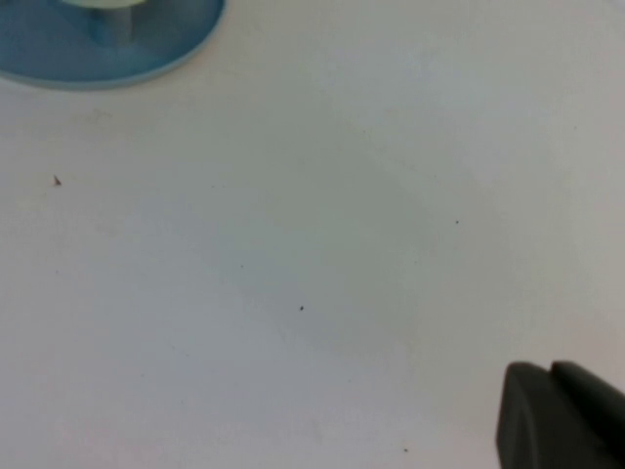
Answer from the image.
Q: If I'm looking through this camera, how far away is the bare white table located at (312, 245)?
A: 0.320 m
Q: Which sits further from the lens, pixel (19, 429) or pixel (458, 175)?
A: pixel (458, 175)
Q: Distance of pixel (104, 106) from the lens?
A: 0.332 m
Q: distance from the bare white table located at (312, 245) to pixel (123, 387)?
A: 0.121 m
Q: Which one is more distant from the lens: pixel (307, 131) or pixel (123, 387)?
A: pixel (307, 131)
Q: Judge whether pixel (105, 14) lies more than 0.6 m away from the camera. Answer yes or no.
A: no
